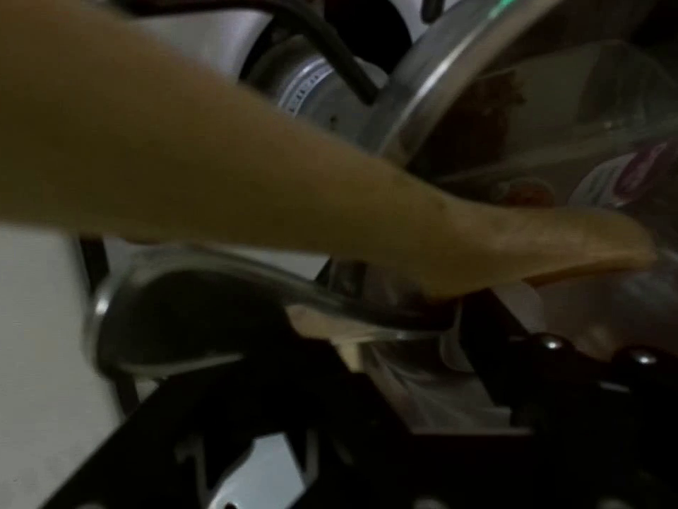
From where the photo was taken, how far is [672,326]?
203 millimetres

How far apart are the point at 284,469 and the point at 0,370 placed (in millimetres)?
131

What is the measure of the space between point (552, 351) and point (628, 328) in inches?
3.81

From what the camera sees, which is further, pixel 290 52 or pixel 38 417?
pixel 290 52

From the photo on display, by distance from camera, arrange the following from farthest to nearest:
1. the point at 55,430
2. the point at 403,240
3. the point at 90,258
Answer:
the point at 55,430 > the point at 90,258 > the point at 403,240

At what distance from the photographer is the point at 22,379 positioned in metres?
0.157

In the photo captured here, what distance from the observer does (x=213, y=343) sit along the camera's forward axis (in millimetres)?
111

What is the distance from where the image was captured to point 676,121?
17.1 cm

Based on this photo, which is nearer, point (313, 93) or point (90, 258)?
point (90, 258)

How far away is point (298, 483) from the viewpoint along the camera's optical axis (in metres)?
0.232

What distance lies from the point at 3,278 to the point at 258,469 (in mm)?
140

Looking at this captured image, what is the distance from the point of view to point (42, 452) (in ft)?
0.574

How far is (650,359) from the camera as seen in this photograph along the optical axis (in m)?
0.120

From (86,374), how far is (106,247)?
0.048 meters

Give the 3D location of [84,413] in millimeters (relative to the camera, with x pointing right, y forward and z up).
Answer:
(-92, 179, -57)

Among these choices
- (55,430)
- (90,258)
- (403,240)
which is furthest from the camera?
(55,430)

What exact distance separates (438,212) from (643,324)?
13.1 centimetres

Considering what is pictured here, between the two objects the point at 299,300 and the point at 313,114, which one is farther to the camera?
the point at 313,114

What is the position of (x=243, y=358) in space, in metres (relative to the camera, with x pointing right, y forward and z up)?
(-0.022, 0.117, -0.024)

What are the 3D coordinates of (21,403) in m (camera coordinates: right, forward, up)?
(-0.103, 0.161, -0.048)

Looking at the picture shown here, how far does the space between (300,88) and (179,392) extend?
134 mm

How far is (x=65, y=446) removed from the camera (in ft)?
0.592

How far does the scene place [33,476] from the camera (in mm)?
177
